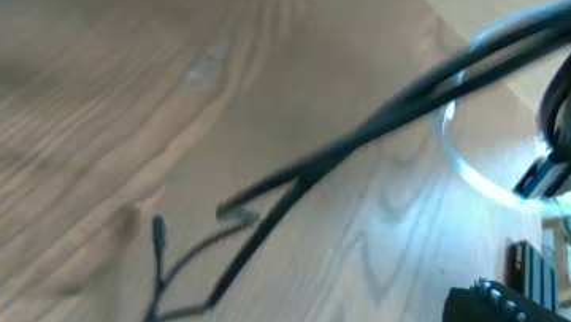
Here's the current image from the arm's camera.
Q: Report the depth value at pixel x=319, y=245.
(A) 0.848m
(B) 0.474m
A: B
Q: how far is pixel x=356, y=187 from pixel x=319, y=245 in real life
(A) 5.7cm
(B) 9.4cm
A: B
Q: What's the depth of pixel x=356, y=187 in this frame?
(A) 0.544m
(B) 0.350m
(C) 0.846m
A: A
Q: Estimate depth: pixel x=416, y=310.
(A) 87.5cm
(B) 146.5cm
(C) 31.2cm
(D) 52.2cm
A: D
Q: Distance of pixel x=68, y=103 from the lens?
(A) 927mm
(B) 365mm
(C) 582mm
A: B
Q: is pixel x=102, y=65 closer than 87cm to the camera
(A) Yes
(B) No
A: A
